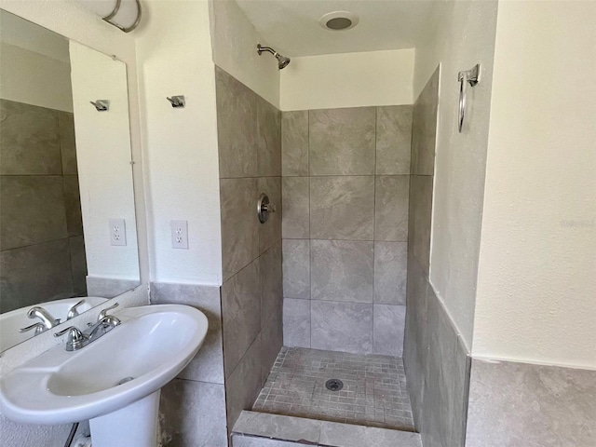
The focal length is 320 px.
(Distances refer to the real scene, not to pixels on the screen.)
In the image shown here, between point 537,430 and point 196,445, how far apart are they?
137cm

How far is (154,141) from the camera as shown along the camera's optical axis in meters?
1.37

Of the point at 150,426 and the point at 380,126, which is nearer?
the point at 150,426

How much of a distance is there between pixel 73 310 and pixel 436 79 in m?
1.71

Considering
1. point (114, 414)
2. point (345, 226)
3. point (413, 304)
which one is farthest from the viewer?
point (345, 226)

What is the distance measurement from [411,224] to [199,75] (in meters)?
1.45

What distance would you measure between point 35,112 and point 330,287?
6.09ft

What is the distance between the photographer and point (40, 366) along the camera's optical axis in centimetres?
94

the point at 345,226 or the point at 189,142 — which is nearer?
the point at 189,142

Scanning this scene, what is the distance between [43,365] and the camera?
940 mm

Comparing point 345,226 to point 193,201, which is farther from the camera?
point 345,226

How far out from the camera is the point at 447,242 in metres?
1.12

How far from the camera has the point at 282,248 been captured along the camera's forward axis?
231 cm

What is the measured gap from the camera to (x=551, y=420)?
0.79 meters

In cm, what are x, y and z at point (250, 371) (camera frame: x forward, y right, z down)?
(172, -26, 81)

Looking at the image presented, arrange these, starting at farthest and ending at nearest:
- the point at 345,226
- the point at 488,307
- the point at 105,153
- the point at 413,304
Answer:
the point at 345,226, the point at 413,304, the point at 105,153, the point at 488,307

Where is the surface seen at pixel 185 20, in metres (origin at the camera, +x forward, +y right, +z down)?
(1.28, -0.45, -0.82)

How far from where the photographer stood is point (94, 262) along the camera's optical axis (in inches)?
49.1

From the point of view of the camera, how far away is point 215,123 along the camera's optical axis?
1.30m

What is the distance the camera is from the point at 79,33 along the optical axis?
1.12m

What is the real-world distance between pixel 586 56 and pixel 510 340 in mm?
673

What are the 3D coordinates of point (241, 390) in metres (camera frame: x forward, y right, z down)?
(1.60, -0.29, 0.85)

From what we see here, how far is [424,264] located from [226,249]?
37.0 inches
